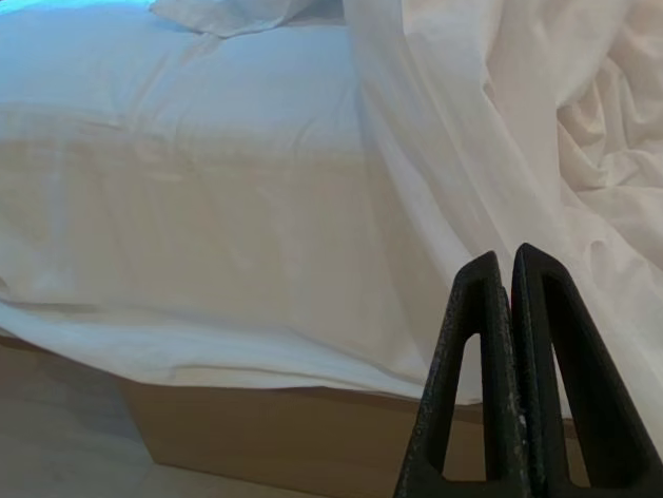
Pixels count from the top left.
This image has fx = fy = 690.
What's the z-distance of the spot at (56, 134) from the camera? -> 65.2 cm.
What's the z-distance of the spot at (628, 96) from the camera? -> 44.0 cm.
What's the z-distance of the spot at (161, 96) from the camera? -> 61.3 cm.
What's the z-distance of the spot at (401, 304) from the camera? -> 57.3 cm.
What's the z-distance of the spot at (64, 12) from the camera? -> 75.5 cm.
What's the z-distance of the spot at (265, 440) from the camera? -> 86.3 cm.
